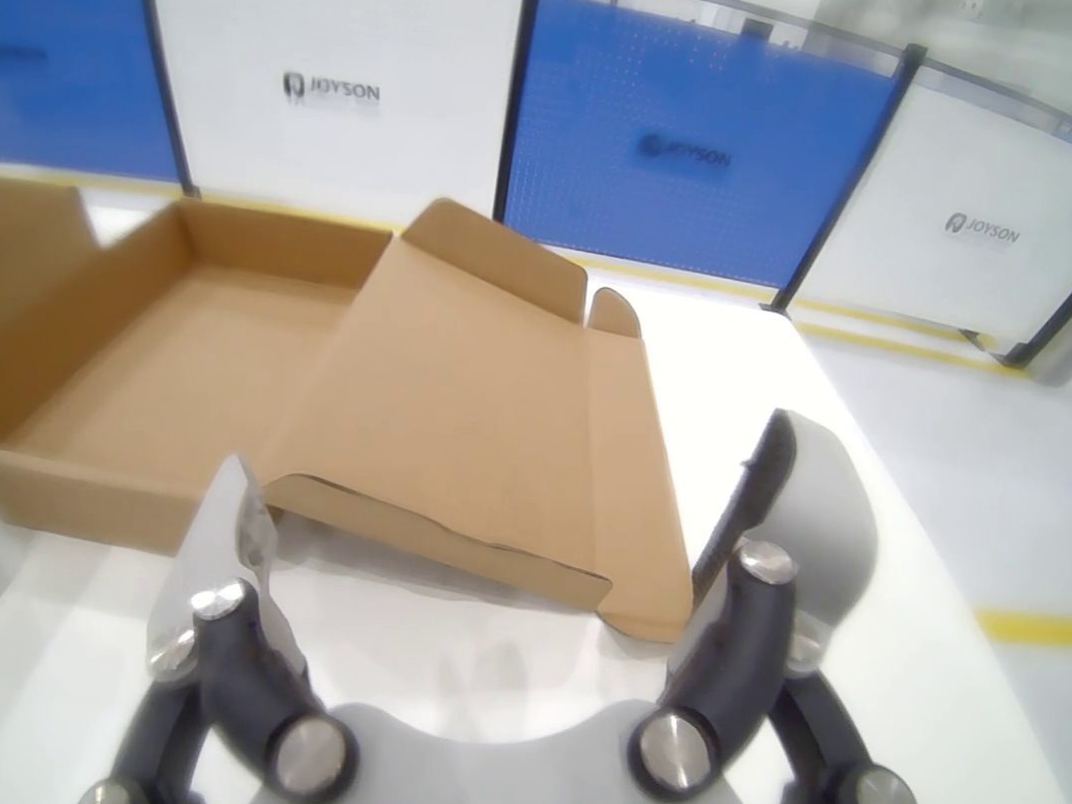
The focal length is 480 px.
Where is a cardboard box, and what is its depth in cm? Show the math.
Location: (422, 393)
Endpoints: (4, 323), (661, 439)
Apparent size = √((661 − 4)² + (439 − 323)²) = 667 px
Physical size ≈ 48.5 cm
Depth = focal length × physical size ÷ apparent size = 480 × 48.5 ÷ 667 = 34.9 cm
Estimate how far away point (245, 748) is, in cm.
6.2
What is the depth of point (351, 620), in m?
0.266
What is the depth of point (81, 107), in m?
1.995
